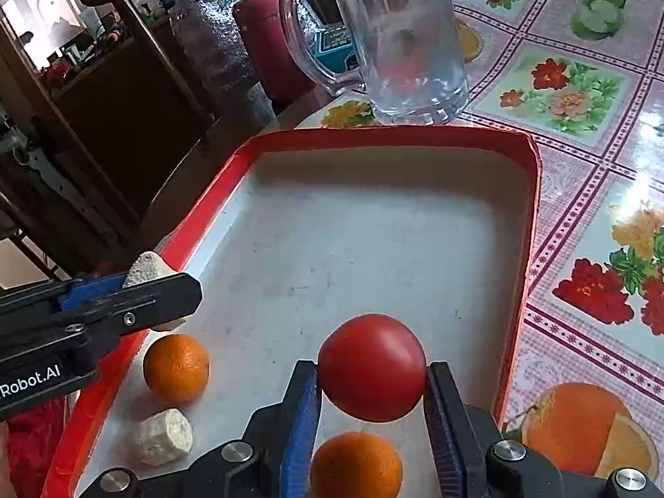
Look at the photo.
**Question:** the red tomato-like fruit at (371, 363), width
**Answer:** 31 mm, roughly.

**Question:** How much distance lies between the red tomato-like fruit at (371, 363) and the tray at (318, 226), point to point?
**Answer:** I'd say 154 mm.

